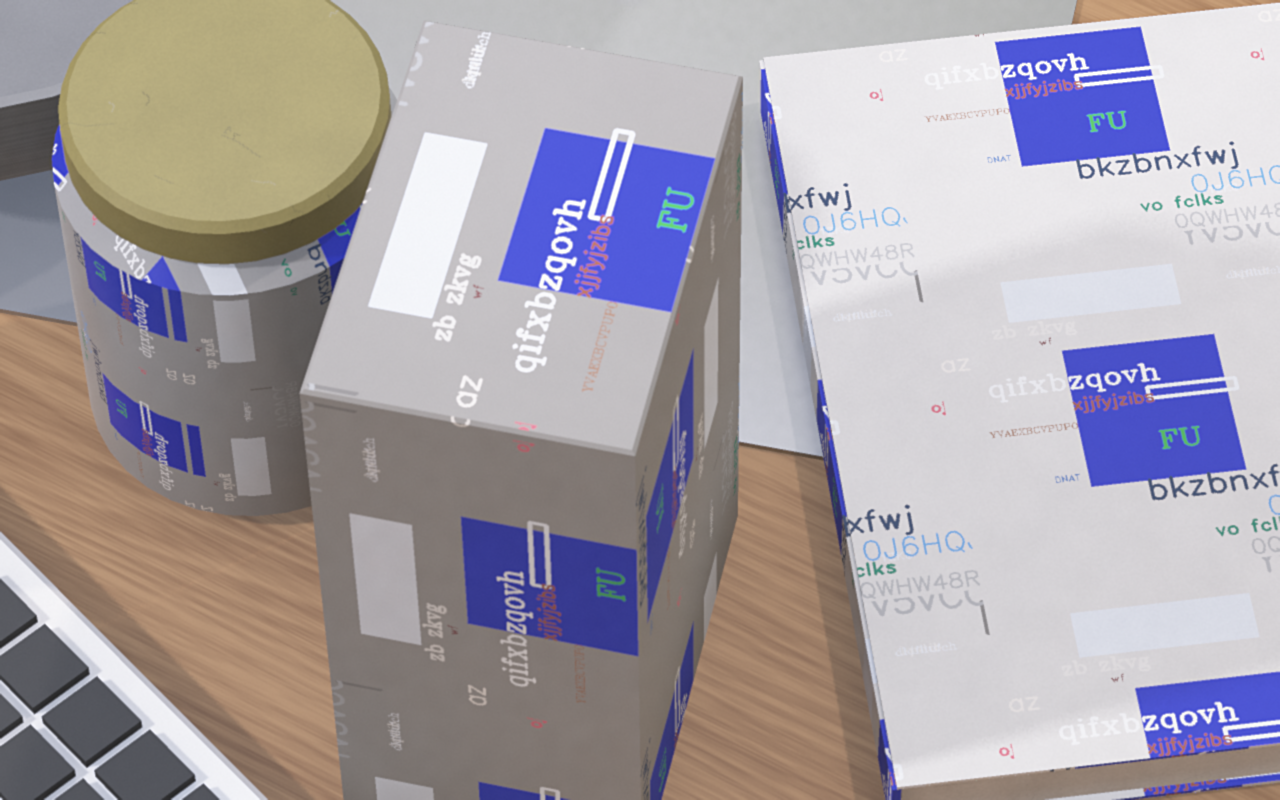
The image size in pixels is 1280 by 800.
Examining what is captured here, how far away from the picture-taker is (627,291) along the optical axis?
3.439 feet

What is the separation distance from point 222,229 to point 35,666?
0.117 m

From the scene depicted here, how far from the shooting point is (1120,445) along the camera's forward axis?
3.947 feet

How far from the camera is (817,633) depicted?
1.196 meters

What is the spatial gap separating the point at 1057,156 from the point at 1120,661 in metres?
0.144

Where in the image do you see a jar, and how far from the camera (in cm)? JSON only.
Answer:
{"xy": [213, 230], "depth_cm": 112.4}

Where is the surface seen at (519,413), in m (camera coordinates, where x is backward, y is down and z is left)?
(-1.031, 0.003, 0.024)

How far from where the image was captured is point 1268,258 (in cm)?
123.4

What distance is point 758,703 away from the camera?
1186 mm

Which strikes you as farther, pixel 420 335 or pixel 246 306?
pixel 246 306

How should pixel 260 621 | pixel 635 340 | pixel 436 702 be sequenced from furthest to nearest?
pixel 260 621, pixel 436 702, pixel 635 340

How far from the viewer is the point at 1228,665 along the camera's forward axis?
3.832ft

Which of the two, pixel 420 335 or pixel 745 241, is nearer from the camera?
pixel 420 335

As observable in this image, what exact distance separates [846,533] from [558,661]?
11.8 centimetres

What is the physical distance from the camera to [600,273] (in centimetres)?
105.1

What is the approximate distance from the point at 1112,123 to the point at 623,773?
0.757 feet

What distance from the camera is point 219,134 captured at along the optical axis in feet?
3.731

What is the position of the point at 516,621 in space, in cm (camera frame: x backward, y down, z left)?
(-108.6, 4.6, 2.6)
